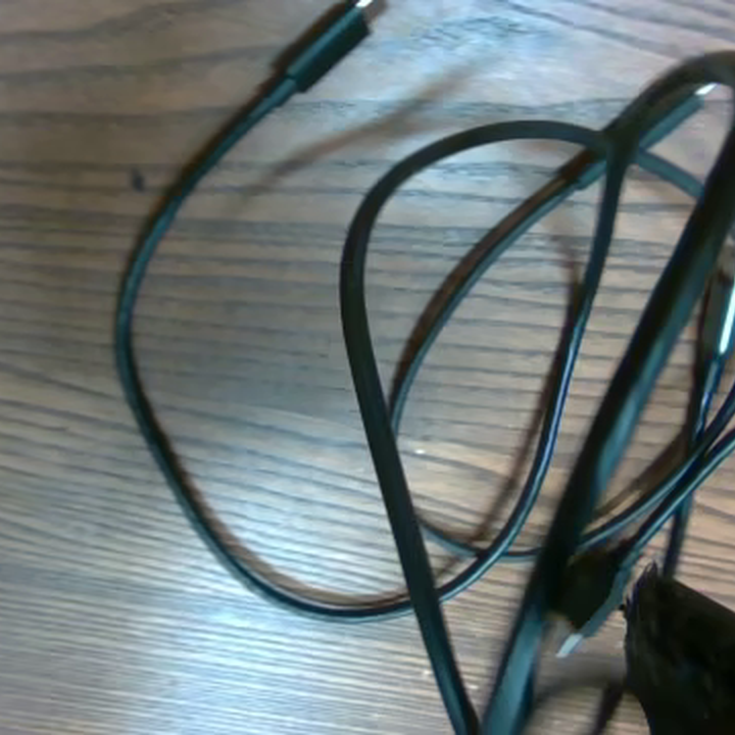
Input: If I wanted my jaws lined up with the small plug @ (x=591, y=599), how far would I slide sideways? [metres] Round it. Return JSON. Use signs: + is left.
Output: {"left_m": -0.10}
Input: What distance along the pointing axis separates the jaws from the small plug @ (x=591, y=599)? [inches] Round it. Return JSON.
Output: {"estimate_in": 4}
